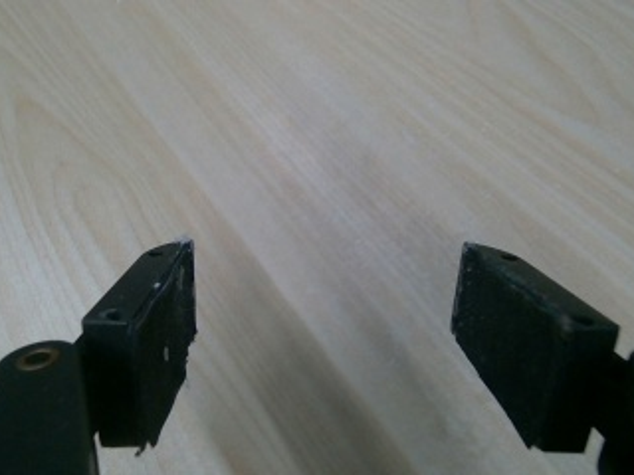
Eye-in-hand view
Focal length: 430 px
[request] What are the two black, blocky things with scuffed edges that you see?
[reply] My gripper's fingers
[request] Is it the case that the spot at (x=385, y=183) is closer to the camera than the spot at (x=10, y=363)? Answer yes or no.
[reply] no
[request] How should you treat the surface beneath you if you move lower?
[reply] I should descend slowly and stop at light contact so I don't scratch it.
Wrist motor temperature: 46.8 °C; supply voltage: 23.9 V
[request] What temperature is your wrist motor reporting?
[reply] My wrist motor is reporting 46.8 °C.
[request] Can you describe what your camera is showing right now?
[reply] Two black gripper fingers are held open over a bare, light wood-grain surface.
